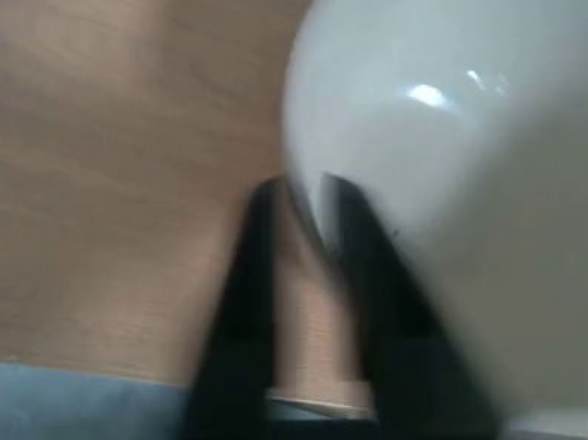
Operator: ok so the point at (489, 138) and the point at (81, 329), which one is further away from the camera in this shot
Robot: The point at (489, 138).
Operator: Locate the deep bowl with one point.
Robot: (526, 165)
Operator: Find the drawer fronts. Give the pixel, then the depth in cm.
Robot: No drawer fronts in view, so I can't say.
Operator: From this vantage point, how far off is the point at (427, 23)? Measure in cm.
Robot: 14.1 cm.
